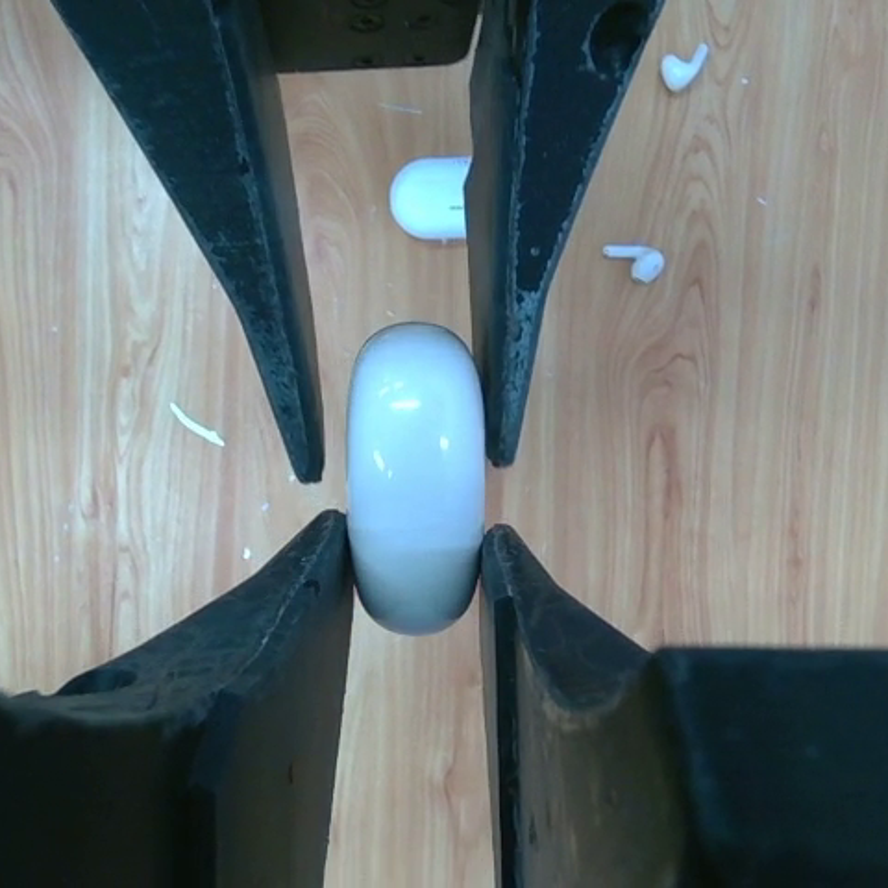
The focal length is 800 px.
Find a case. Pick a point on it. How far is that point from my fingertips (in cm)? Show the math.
Where the fingertips would meet: at (415, 536), depth ≈ 14.9 cm
Case: at (413, 465), depth ≈ 12.3 cm
Forward = object depth - fingertip depth = 12.3 - 14.9 = -2.6 cm
Right of the fingertips ≈ 0.1 cm
Down from the fingertips ≈ -1.4 cm
Distance = √(forward² + right² + down²) = √((-2.6)² + 0.1² + (-1.4)²) = 3.0 cm
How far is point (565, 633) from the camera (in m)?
0.090
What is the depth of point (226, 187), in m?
0.109
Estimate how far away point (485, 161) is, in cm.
12.6
